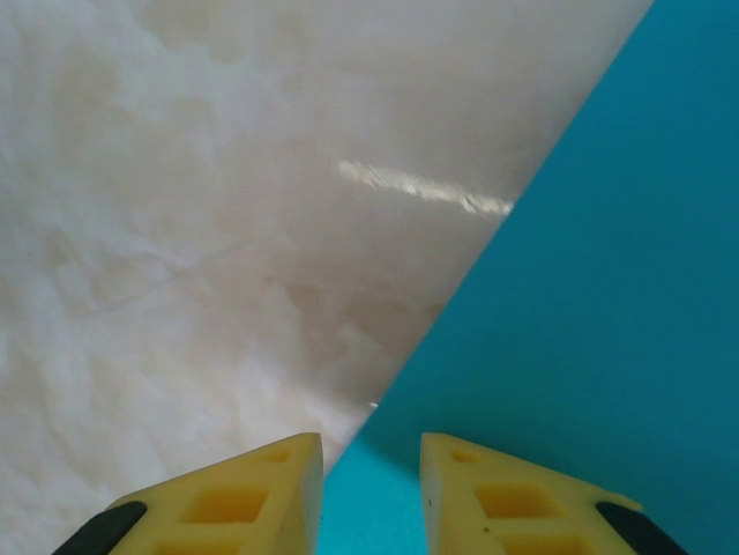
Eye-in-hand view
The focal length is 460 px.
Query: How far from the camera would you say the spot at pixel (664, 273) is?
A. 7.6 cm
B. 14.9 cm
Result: A. 7.6 cm
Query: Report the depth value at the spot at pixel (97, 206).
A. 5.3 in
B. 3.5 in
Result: A. 5.3 in
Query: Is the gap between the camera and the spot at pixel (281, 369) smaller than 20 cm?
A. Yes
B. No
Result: A. Yes
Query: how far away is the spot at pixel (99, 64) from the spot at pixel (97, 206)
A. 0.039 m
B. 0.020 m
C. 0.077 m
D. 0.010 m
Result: A. 0.039 m
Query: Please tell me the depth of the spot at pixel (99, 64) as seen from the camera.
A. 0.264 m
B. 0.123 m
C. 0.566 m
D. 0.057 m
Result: B. 0.123 m
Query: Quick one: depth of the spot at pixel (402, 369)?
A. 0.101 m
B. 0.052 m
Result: A. 0.101 m
